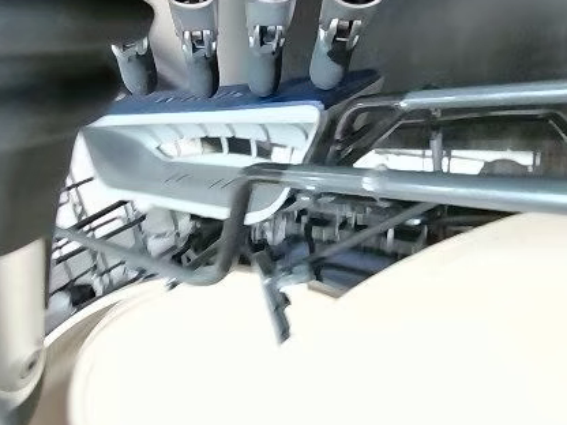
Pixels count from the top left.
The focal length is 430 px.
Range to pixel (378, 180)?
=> 100 mm
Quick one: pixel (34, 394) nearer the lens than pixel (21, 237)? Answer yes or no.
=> no
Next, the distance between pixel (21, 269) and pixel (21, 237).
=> 7 mm
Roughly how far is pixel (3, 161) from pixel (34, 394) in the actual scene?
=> 62 mm
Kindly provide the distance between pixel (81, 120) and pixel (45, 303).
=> 43 mm
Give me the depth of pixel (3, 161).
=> 53 mm
